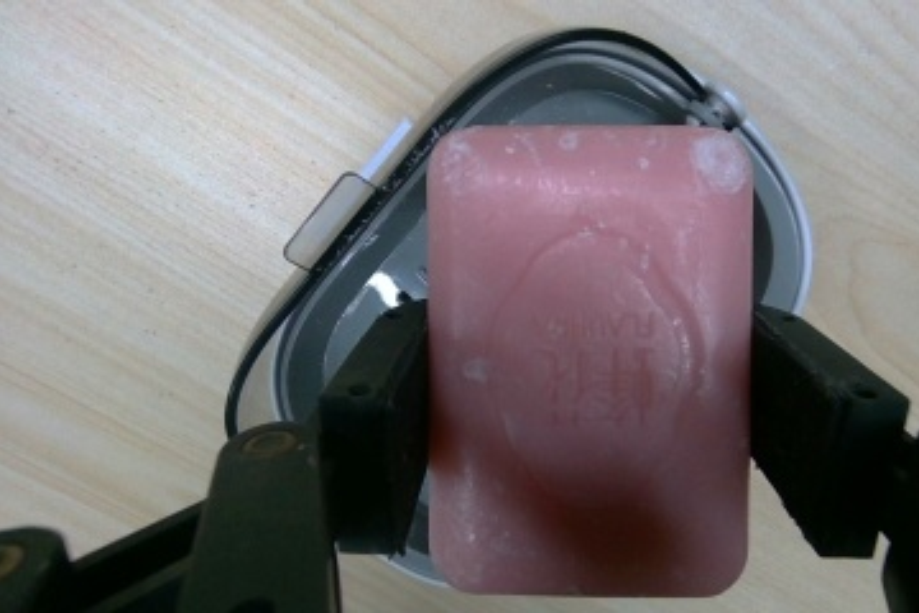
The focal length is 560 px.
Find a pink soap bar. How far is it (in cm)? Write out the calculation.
Position in the image: (590, 254)
Edge pixels: (432, 360), (746, 360)
Apparent size = 746 − 432 = 314 px
Physical size ≈ 4.8 cm
Depth = focal length × physical size ÷ apparent size = 560 × 4.8 ÷ 314 = 8.6 cm
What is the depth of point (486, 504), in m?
0.086
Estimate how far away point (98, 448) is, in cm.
18.3
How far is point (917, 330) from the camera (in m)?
0.174
